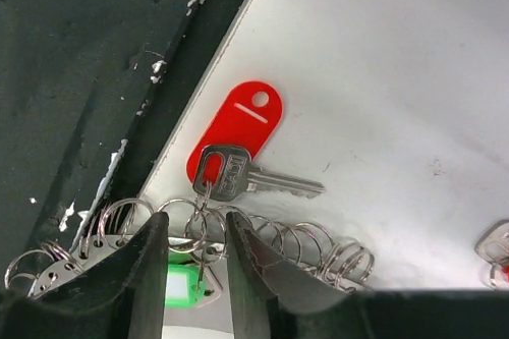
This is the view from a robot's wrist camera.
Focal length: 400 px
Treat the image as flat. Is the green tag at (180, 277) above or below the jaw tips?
below
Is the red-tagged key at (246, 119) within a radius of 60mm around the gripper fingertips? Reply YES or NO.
YES
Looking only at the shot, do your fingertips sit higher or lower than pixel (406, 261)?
higher
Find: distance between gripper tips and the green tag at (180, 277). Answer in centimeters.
3.6cm
